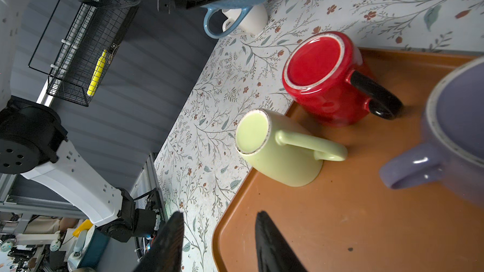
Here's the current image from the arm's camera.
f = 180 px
If you cropped inward from the right edge of this photo, which would be cut off first, the purple mug near x=428, y=165 or the pale green mug near x=275, y=143? the purple mug
Suppose someone nudged the red mug near x=327, y=77 closer to the gripper. In the camera's view, would it shift right or left? left
If the black handle drifted to the right in the image and the pale green mug near x=275, y=143 didn't move, would the two get closer horizontally? no
Which way should I push the red mug near x=327, y=77 to get it farther from the purple mug near x=428, y=165: right or left, from the camera's view? left
Tearing strips off a print of this image starting at its bottom, which of the purple mug near x=428, y=165 or the red mug near x=327, y=77 is torn away first? the purple mug
Suppose the red mug near x=327, y=77 and the purple mug near x=428, y=165 were aligned directly in front of the lens, one behind the other. Which would hide the other, the purple mug near x=428, y=165 or the red mug near x=327, y=77? the purple mug
